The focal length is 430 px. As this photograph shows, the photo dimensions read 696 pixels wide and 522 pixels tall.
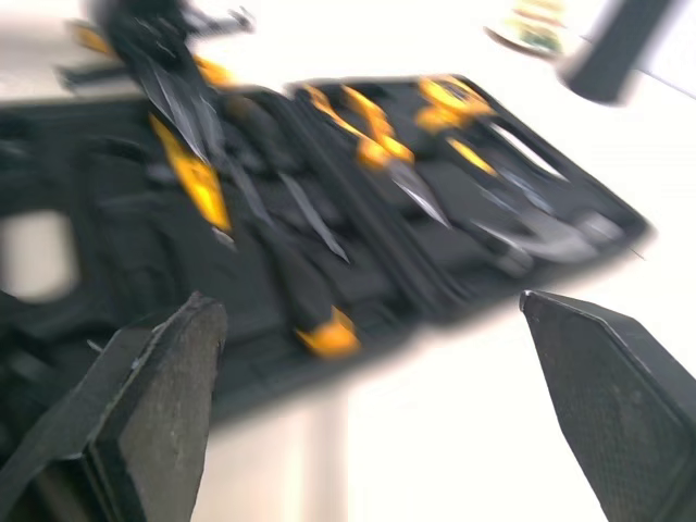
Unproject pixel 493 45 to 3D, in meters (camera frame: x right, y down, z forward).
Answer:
(0.199, -0.300, 0.575)

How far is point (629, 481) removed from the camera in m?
0.065

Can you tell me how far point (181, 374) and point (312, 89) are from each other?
0.301 metres

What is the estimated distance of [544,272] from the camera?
0.801 feet

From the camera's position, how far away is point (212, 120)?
0.273 meters

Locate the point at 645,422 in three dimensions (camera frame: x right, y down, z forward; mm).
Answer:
(43, 23, 61)

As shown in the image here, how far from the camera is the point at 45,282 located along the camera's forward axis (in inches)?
7.99

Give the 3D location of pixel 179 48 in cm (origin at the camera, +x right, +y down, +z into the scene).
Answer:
(-10.2, -13.1, 25.5)

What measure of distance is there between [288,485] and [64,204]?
0.619ft

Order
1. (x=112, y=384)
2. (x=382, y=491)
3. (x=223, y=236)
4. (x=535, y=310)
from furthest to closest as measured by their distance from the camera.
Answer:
1. (x=223, y=236)
2. (x=382, y=491)
3. (x=535, y=310)
4. (x=112, y=384)

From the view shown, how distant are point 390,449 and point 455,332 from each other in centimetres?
7.6

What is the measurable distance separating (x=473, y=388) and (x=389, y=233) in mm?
94

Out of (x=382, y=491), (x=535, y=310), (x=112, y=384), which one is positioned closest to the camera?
(x=112, y=384)

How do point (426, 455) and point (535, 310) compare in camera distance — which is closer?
point (535, 310)

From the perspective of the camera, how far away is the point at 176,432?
70 millimetres

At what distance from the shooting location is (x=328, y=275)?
0.221 m

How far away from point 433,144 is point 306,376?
0.713ft

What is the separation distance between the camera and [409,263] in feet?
0.751

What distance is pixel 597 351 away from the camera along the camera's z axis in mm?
71

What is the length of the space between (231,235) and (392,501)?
149 millimetres

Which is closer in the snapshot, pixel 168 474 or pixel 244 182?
pixel 168 474

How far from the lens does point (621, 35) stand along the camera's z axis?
474 mm

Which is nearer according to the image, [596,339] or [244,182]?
[596,339]
